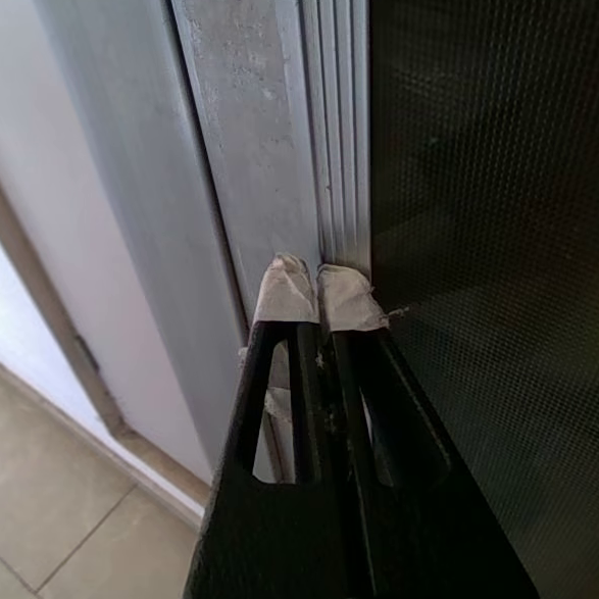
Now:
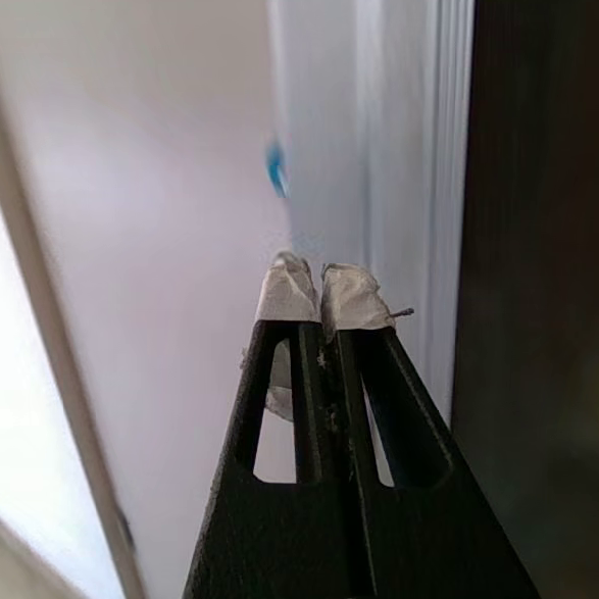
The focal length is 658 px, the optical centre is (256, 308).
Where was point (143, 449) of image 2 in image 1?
[78, 275]
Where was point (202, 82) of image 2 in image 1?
out of view
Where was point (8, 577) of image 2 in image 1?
out of view
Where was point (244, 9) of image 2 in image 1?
out of view
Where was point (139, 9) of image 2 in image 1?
out of view
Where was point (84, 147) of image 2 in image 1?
out of view
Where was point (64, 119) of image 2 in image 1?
out of view
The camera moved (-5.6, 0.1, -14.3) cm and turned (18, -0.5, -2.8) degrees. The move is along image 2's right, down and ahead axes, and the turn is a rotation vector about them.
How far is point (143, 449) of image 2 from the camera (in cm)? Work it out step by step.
Match in image 1: (78, 275)
Lens distortion: small
Corrected for the turn = (78, 275) rotated by (-18, 0.5, 2.8) degrees = (75, 477)
Shift in x = 75 - 143 = -68 px
Pixels from centre = 75 - 256 = -181 px
Depth = (focal length * move right - pixels from centre * move ahead) / shift = (658 * (-5.6) - (-181) * (-14.3)) / (-68) = (-3684.8 - 2588.3) / (-68) = -6273.1 / (-68) = 92.3 cm
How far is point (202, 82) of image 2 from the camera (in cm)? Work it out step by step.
Match in image 1: out of view, so can't triangulate
Depth by eye ~ 53.5 cm
